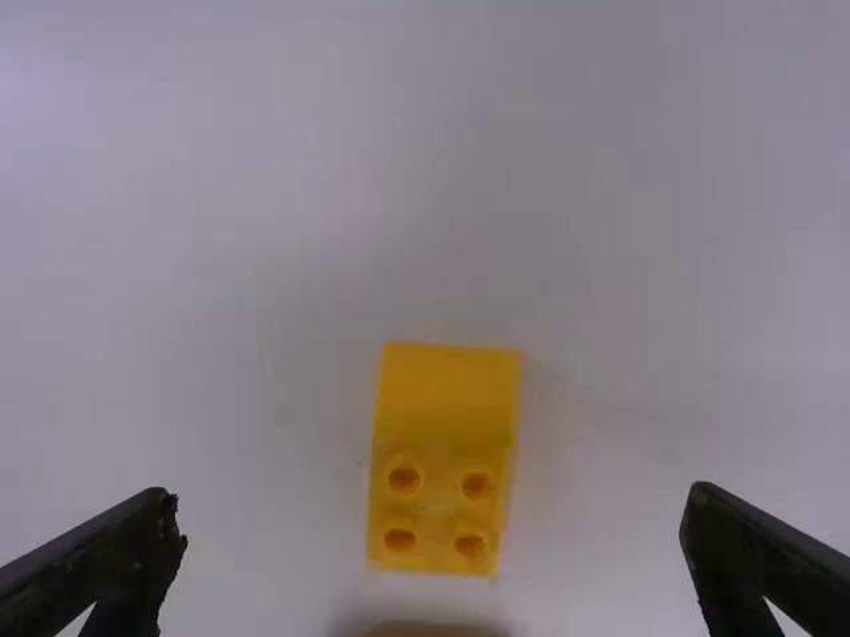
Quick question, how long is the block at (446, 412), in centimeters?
5.1 centimeters
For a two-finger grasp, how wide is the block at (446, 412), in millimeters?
29 millimeters
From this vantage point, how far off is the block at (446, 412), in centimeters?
10.8 centimeters
